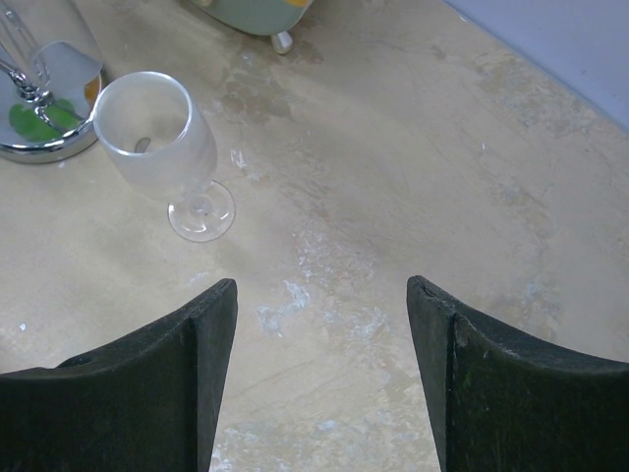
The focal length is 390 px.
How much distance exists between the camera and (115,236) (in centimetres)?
38.6

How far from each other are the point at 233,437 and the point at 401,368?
17.1cm

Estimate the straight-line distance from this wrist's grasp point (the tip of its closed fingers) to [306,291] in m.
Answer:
0.244

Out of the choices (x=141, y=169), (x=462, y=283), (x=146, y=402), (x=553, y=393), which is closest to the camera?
(x=553, y=393)

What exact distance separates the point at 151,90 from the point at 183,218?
17.4 centimetres

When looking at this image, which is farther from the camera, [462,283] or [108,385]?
[462,283]

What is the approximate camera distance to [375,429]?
1.194 ft

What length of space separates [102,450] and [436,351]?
0.083m

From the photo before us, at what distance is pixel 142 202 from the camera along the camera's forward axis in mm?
398

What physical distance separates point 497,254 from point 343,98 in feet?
0.818

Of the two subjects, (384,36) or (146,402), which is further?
(384,36)

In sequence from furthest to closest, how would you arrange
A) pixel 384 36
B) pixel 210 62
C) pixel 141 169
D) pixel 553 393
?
pixel 384 36
pixel 210 62
pixel 141 169
pixel 553 393

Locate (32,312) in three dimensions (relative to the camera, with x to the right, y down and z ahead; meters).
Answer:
(-0.272, 0.067, 0.360)

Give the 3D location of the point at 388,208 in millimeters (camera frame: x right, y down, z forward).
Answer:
(74, -35, 423)

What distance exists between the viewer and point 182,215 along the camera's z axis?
39.8cm

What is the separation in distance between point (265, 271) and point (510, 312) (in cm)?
26.1

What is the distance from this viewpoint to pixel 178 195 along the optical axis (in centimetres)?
27.0

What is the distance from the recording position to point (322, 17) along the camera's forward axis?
0.481 m

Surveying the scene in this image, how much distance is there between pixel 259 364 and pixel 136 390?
312 millimetres

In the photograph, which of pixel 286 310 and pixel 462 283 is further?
pixel 462 283

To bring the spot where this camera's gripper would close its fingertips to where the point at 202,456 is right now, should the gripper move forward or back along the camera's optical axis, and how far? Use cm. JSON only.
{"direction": "back", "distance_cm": 4.1}

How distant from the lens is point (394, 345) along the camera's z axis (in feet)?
1.265

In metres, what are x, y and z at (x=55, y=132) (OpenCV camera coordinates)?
(-0.272, -0.111, 0.390)

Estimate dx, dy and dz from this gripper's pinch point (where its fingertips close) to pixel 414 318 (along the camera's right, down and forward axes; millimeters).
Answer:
(34, 11, -14)

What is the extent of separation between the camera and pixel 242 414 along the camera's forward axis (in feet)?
1.167

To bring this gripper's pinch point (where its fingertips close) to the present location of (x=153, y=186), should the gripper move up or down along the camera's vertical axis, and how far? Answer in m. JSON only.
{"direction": "up", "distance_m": 0.052}

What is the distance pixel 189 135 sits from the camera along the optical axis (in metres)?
0.233
